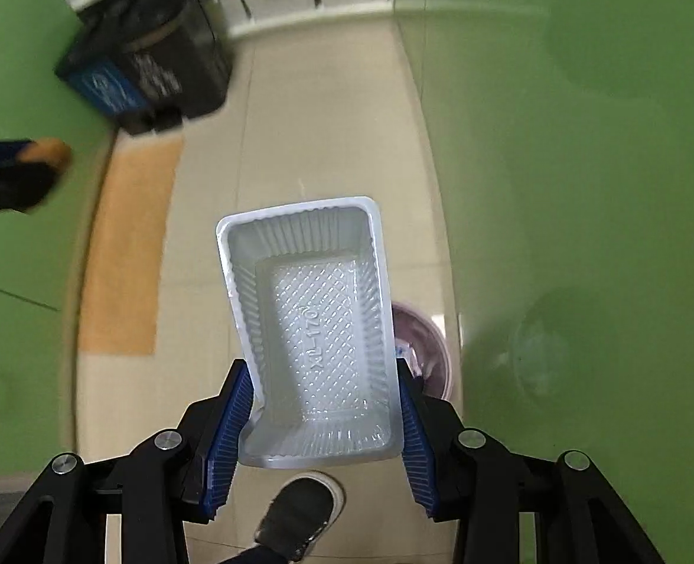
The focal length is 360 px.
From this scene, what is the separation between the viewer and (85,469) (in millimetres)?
59

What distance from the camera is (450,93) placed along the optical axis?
0.474 metres

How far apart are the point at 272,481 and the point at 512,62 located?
0.750 m

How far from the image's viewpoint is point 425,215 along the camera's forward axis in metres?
0.741

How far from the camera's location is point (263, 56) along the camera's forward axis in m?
0.945

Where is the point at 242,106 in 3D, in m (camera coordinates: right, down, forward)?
(-0.282, -0.488, 0.891)

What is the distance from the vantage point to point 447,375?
45.3cm

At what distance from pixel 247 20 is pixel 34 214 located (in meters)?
0.818

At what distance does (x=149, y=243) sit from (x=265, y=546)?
0.741 m

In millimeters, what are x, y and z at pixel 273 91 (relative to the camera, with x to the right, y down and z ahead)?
(-195, -527, 892)

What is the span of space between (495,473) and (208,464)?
0.206 feet

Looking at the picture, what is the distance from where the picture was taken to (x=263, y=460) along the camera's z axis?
0.307 ft

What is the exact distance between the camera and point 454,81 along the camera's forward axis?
1.428ft

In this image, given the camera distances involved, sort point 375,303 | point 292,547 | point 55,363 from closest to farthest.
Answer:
point 375,303 < point 292,547 < point 55,363

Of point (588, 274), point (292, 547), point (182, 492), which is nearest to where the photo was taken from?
point (182, 492)

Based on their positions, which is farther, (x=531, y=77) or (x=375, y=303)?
(x=531, y=77)

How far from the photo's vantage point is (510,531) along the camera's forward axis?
49 mm

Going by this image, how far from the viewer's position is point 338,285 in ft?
0.430

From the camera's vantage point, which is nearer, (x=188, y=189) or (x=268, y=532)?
(x=268, y=532)

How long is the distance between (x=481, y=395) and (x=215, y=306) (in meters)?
0.556

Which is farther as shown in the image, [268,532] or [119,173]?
[119,173]

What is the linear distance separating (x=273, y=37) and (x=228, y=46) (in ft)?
0.481

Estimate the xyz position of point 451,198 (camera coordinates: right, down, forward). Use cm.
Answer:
(18.9, -14.9, 62.0)
